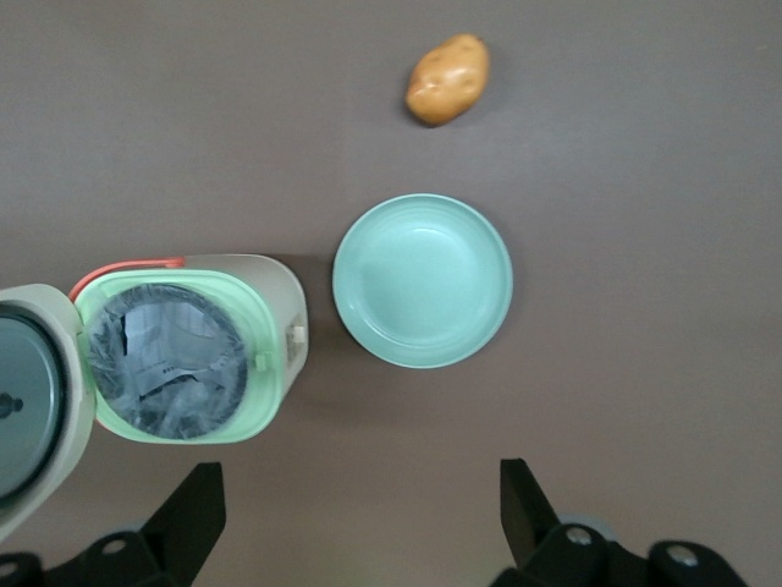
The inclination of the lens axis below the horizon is 78 deg.
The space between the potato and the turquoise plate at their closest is 7.0 centimeters.
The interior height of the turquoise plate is 1.9 centimeters.
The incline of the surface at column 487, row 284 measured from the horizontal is 23 deg.
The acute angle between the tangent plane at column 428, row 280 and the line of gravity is 89 deg.
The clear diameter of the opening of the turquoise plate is 18.8 centimeters.
